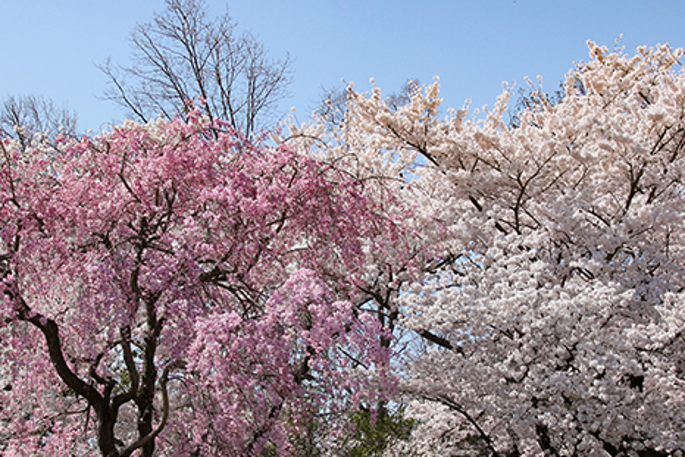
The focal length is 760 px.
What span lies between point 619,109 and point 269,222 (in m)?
9.28

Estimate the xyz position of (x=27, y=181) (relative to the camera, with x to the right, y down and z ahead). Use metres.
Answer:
(-3.14, -0.47, 7.50)

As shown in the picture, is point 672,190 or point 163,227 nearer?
point 163,227

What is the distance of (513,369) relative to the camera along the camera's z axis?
1085cm

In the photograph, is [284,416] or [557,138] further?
[557,138]

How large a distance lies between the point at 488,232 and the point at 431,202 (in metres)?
1.24

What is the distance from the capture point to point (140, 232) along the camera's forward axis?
7633 millimetres

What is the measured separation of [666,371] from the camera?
10515 mm

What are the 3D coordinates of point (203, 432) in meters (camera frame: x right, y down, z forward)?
(-1.48, 2.18, 8.07)

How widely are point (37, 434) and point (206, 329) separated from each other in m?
3.49

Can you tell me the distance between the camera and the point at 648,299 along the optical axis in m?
11.1

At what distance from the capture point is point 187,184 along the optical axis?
7.68 meters

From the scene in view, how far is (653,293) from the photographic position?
445 inches

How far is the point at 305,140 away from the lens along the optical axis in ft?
51.5

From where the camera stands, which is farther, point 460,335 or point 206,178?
point 460,335

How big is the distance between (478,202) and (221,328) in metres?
7.98

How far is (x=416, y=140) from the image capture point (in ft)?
48.1

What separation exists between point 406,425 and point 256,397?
6905 mm

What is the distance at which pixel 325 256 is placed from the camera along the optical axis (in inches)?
335

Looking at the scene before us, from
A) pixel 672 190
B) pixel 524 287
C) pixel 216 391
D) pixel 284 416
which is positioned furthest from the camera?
pixel 672 190

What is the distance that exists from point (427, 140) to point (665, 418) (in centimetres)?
648

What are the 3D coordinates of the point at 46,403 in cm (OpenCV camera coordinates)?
(-349, 206, 887)

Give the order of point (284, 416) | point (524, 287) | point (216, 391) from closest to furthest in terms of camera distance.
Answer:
1. point (216, 391)
2. point (284, 416)
3. point (524, 287)
